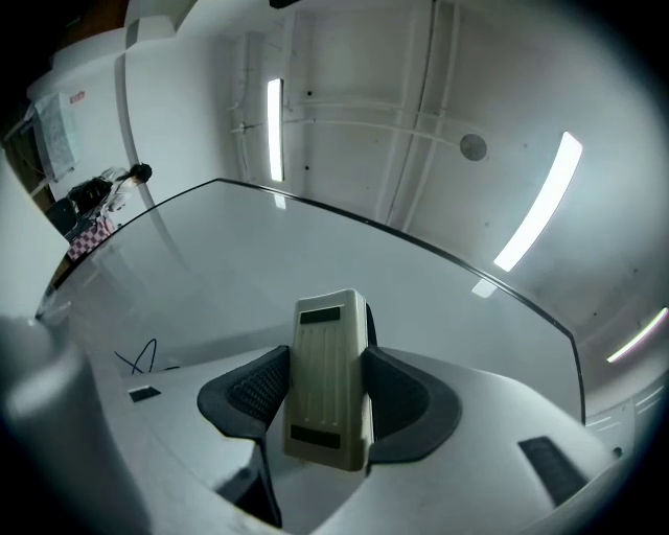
Estimate, in the real 3D scene, the distance from pixel (355, 307) to pixel (378, 229). Use cm. A rough figure will do. Write numbers in words.
Twenty-three centimetres.
please estimate depth for pixel (355, 347)
Use cm. A rough figure will do. Write numbers in words.
Nine centimetres.
What's the depth of pixel (248, 149) in this frame, in cm? A rough figure will do. Write numbers in words.
Two hundred twenty-seven centimetres.
I need to know which of pixel (214, 165) and pixel (319, 345) is farther from the camera.
Pixel (214, 165).
For this image, determine the depth of pixel (296, 201). Use cm. A rough figure will do. Write numbers in words.
Thirty-six centimetres.
Give me the depth of pixel (355, 307). Use cm. A rough figure will do. Write numbers in words.
Ten centimetres.
Tell me how far into the scene pixel (378, 229) sits, measured from the camera. Use cm. A rough figure will do. Write numbers in words.
Twenty-nine centimetres.
